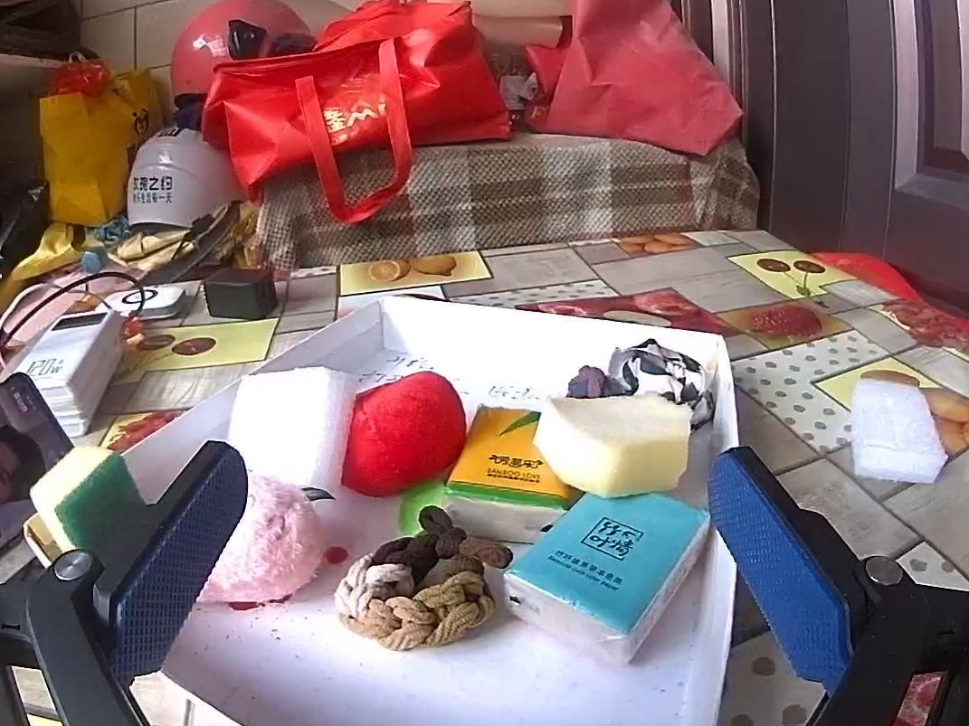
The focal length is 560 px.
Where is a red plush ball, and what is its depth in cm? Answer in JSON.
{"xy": [405, 432], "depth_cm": 22.7}
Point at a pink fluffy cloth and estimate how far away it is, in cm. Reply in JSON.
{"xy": [270, 559], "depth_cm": 17.4}
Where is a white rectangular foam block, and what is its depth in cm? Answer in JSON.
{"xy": [290, 419], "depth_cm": 22.7}
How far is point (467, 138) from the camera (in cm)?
75.2
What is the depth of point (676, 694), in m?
0.144
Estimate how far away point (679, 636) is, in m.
0.168
